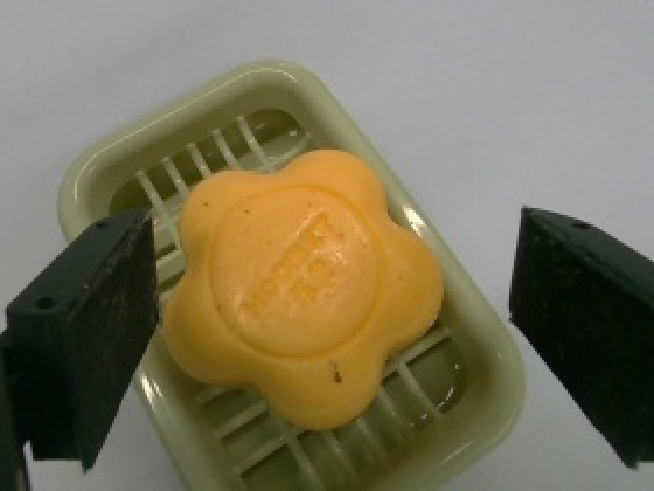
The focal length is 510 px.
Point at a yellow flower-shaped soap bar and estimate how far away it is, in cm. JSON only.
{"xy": [307, 298], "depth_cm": 10.7}
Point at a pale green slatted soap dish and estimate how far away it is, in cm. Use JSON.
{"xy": [265, 115], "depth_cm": 16.0}
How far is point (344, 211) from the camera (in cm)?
11.3
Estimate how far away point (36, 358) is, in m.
0.07
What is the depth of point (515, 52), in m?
0.19
